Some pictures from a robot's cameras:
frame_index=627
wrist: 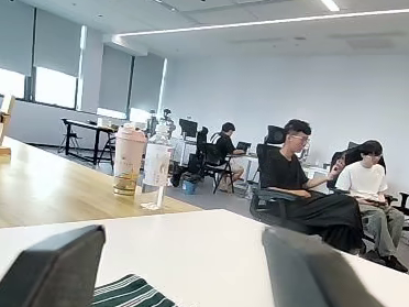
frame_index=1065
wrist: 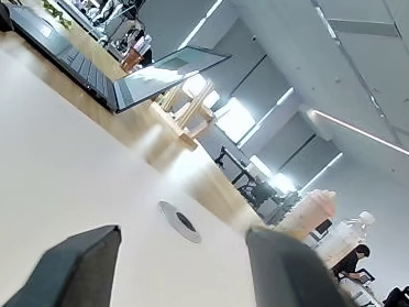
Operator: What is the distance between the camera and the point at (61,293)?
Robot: Its depth is about 5.6 centimeters.
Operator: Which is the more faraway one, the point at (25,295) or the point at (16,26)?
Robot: I think the point at (16,26).
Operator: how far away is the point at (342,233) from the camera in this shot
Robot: 71.0 centimeters or so.
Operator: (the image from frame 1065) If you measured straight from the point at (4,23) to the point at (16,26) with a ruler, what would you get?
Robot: 3.9 centimeters
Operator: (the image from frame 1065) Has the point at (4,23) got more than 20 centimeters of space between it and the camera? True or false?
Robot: True
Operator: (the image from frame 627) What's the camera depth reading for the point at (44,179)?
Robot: Somewhere near 81.7 centimeters.
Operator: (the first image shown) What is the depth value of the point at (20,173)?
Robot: It's roughly 83.3 centimeters from the lens.
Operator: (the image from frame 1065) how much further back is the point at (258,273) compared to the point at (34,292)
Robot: Something like 3.1 centimeters.
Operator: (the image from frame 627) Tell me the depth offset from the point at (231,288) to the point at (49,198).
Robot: by 25.9 centimeters
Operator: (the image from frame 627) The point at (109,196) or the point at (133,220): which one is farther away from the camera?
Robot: Looks like the point at (109,196).
